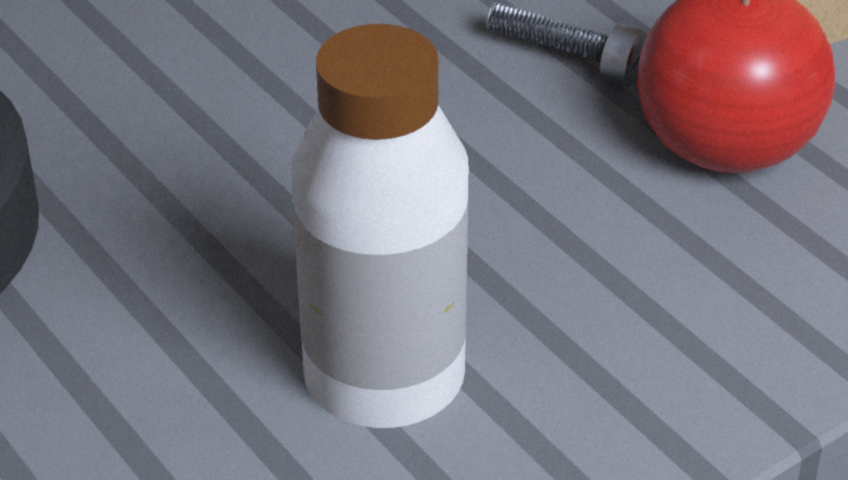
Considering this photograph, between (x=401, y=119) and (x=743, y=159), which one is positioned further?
(x=743, y=159)

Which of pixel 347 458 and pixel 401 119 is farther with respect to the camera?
pixel 347 458

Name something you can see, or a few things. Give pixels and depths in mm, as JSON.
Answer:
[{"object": "bottle", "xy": [381, 232], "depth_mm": 477}]

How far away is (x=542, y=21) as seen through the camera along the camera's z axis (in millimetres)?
642

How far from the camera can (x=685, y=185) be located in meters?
0.600

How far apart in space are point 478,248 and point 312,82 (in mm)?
98

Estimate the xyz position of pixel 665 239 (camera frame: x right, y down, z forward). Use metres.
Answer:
(0.073, 0.000, 0.582)

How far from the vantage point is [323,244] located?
48.6 centimetres

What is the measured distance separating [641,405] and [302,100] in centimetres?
16.9

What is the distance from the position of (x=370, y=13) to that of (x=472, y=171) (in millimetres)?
92

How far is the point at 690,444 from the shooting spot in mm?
520

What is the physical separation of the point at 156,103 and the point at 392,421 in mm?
164

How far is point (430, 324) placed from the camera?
50.4 cm

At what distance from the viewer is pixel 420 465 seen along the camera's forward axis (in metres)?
0.515

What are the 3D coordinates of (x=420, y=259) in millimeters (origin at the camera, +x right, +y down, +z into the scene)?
(-1, 5, 486)

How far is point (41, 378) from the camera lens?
21.22 inches

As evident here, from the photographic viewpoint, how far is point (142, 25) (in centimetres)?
66.4

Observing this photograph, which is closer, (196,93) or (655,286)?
(655,286)
